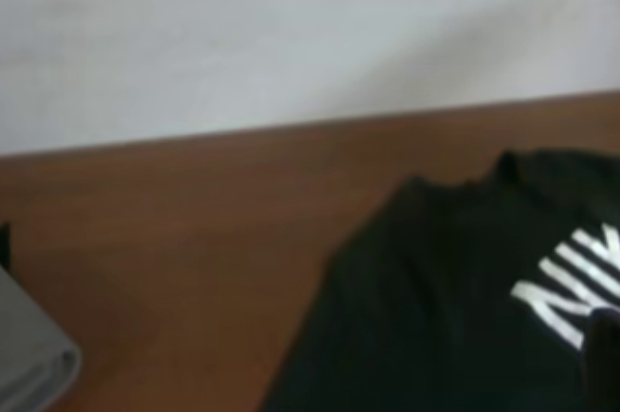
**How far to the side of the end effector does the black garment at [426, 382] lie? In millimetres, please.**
right by 111

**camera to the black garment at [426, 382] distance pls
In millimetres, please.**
476

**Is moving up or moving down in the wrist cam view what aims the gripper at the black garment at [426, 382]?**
down

